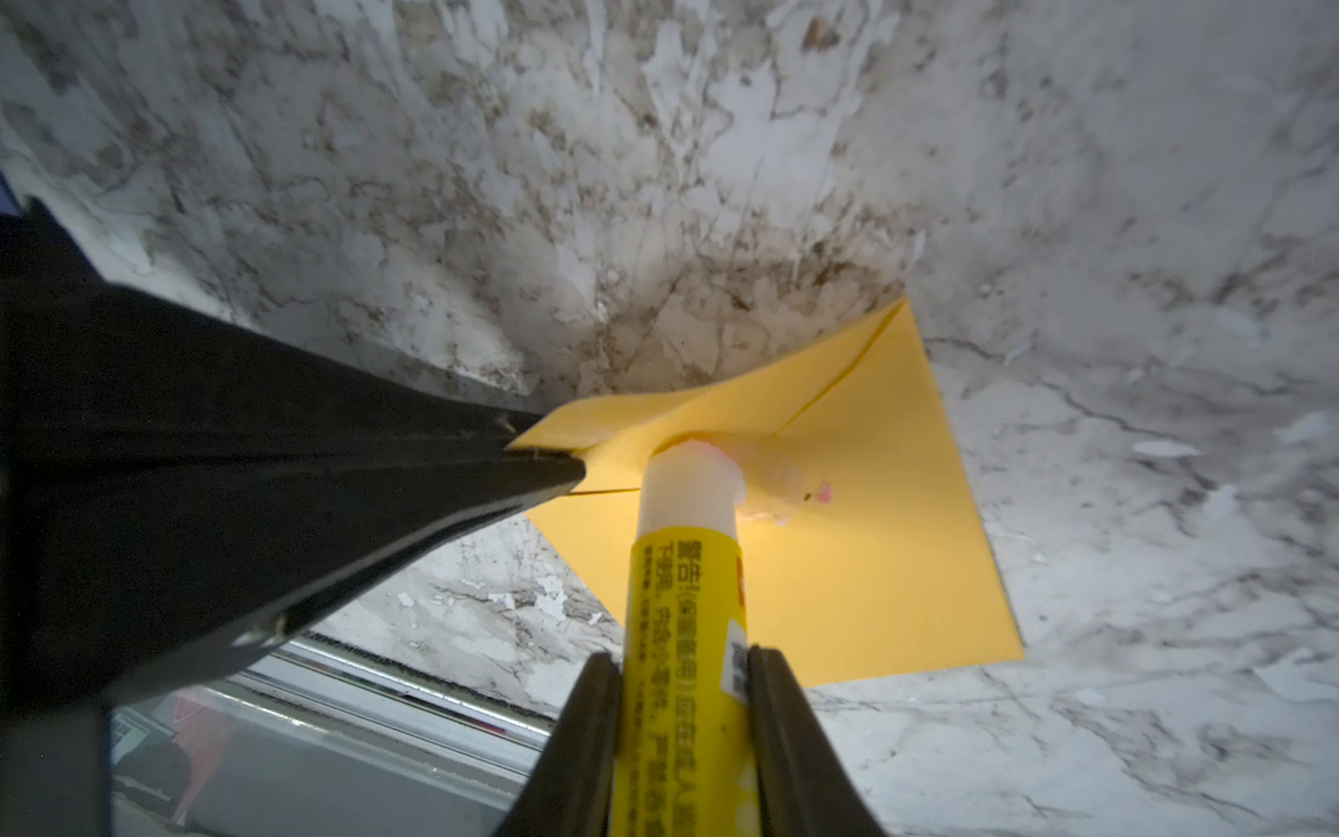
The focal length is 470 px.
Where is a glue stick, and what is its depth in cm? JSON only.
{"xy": [685, 774], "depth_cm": 6.0}
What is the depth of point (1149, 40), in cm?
6.8
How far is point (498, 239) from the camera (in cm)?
9.9
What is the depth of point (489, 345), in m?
0.112
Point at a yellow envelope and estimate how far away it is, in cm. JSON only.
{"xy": [872, 579], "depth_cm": 12.6}
